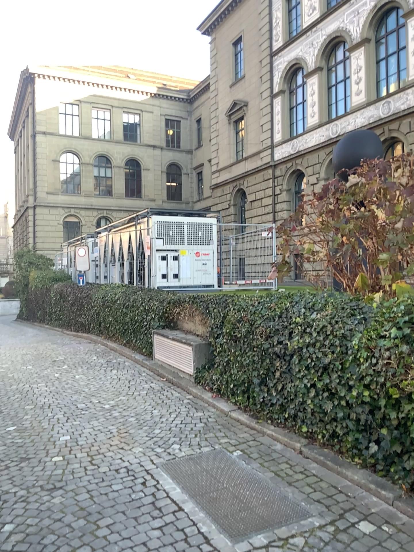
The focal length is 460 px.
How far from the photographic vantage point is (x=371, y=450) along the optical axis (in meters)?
3.52

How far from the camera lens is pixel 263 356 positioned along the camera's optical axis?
4.93 metres

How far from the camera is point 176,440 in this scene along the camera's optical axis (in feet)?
14.4

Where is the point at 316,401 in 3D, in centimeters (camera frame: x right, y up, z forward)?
(99, -117, 409)

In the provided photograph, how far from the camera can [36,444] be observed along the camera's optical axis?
14.3 feet

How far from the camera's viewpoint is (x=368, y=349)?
356cm

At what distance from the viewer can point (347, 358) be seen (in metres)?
3.76

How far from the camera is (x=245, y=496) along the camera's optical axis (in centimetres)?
330

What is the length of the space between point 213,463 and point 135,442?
0.90 metres

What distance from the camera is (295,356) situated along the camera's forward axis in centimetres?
445

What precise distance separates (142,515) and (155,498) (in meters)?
0.23

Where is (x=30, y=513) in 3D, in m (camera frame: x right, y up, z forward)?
(-1.21, -1.67, 3.15)

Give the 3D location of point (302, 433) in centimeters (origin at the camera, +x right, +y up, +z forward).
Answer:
(89, -152, 427)

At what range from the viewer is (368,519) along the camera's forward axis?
117 inches
